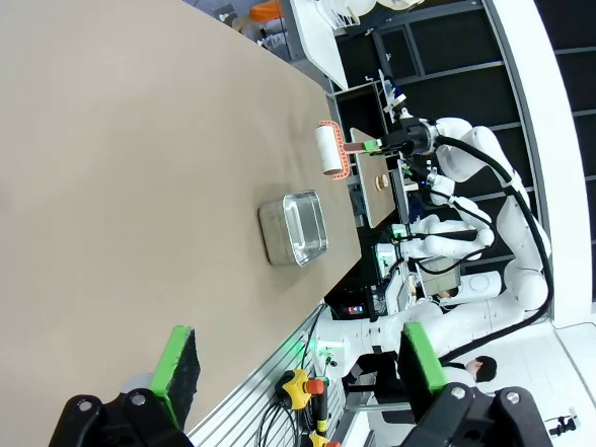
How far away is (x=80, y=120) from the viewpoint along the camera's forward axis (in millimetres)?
312

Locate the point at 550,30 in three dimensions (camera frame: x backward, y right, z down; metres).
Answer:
(-3.473, 3.258, -2.500)

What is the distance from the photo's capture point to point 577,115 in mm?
3604

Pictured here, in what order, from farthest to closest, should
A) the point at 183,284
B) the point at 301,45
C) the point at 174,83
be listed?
the point at 301,45
the point at 174,83
the point at 183,284

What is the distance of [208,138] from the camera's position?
523 millimetres

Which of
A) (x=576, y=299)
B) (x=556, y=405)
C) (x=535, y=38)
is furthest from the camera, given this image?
(x=576, y=299)

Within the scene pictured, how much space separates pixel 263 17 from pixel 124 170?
8.126ft

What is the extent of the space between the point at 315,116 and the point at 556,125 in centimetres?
425.5

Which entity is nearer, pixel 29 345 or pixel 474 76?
pixel 29 345

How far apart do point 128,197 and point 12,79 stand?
17.5cm

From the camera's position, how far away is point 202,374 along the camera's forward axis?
1.346 ft

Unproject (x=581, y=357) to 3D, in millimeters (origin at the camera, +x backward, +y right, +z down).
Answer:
(-2956, 3084, 1428)

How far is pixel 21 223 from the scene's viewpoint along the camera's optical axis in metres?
0.241

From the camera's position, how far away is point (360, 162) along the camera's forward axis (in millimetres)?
2076

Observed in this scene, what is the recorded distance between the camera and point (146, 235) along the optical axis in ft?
1.236

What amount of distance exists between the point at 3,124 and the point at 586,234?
5.330 meters

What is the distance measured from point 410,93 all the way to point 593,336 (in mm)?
3847

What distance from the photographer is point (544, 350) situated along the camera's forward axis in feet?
11.347

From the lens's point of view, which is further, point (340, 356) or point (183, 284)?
point (340, 356)

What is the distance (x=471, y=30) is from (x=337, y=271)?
454.9 centimetres

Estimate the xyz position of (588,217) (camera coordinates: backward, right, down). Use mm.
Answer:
(-3720, 3762, -103)

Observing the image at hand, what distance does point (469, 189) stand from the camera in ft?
14.658
